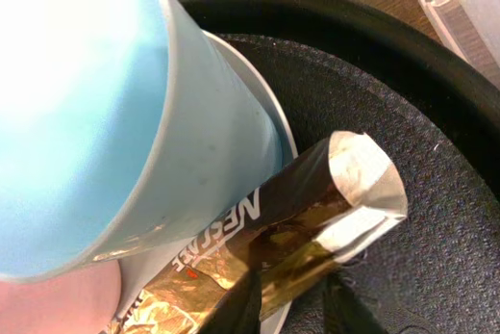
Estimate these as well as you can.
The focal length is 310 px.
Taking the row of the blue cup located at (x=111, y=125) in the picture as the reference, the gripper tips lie below it.
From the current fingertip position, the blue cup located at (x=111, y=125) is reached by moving 2.3 inches to the left, 1.7 inches up and 1.0 inches forward.
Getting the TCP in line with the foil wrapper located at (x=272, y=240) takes 0.2 inches to the left and 0.5 inches up.
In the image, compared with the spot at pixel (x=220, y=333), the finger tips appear higher.
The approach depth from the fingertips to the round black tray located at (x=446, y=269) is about 0.7 inches.
